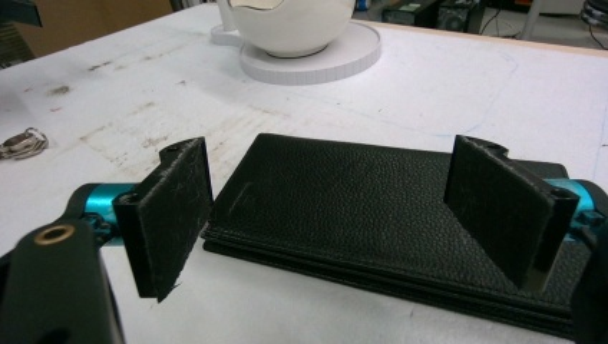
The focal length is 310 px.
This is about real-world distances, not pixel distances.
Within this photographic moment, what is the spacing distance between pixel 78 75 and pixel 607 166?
544 mm

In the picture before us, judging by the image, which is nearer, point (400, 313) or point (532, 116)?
point (400, 313)

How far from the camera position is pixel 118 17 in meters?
1.57

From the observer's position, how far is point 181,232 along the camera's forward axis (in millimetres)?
84

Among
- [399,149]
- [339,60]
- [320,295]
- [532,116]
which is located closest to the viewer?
[320,295]

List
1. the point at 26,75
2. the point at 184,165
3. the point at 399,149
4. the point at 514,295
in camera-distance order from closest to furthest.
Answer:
the point at 184,165 → the point at 514,295 → the point at 399,149 → the point at 26,75

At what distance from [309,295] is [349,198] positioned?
0.05 metres

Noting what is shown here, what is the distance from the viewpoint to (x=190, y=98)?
320mm

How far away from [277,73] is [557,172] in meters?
0.24

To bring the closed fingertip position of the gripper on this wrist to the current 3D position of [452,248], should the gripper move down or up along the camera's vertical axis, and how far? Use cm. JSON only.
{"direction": "down", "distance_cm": 2.8}

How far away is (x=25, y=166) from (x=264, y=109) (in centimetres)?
20.6

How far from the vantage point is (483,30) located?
1.86 meters

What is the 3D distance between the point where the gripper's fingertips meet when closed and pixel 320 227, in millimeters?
51

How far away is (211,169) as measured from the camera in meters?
0.23

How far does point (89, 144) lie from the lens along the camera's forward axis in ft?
0.90

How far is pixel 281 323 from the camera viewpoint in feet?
0.46

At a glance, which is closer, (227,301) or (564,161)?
(227,301)

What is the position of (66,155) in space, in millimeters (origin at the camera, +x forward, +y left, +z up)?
(264, 202, 14)

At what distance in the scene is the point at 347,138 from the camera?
0.24 m

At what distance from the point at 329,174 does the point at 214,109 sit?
6.35 inches

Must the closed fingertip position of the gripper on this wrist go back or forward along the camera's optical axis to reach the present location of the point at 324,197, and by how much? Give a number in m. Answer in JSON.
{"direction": "forward", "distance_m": 0.060}

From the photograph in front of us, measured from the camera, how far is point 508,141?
21.9 cm

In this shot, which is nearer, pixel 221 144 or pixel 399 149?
pixel 399 149

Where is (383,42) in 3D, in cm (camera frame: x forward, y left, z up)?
(37.8, -9.7, 15.8)

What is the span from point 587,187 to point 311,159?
0.438 feet

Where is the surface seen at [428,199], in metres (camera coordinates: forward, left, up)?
(0.162, -0.065, -0.015)

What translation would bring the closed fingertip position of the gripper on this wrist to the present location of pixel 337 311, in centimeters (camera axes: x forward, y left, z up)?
(3.0, -0.7, -5.8)
